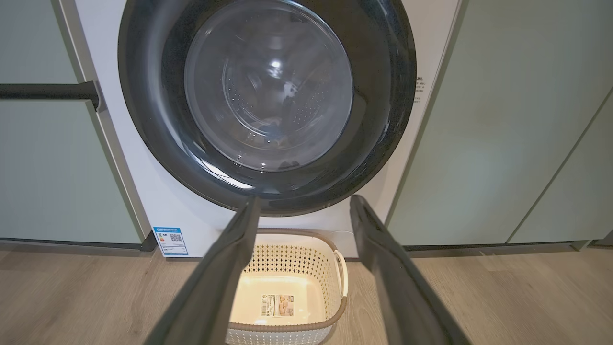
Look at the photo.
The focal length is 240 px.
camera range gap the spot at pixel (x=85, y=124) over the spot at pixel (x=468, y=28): 58 mm.
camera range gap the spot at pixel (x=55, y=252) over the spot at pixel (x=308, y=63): 273 mm.
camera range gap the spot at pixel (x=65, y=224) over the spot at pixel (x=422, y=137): 88 mm.
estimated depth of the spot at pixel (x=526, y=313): 579 mm.
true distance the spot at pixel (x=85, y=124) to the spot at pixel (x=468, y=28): 693 mm.
